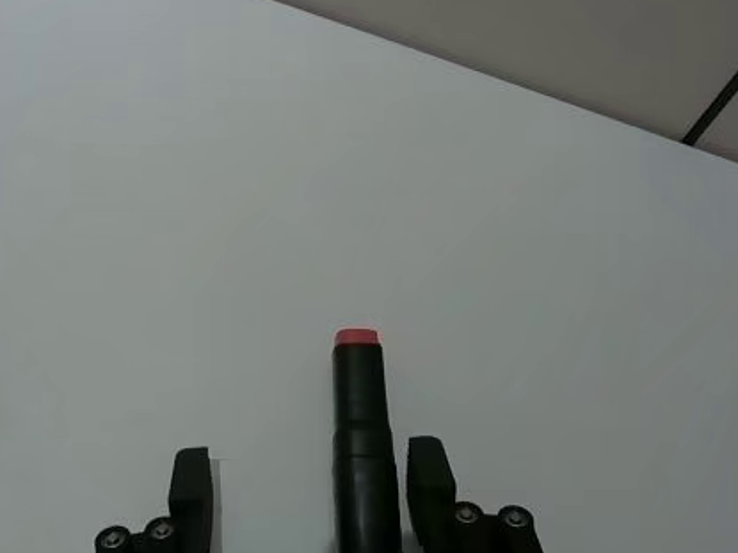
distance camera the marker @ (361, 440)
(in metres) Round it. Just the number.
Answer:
0.18
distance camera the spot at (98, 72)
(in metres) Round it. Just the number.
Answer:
0.25
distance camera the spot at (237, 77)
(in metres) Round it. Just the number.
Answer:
0.26
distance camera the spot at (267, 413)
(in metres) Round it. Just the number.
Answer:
0.20
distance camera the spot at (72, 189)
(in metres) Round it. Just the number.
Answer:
0.22
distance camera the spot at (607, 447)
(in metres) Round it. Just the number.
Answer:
0.21
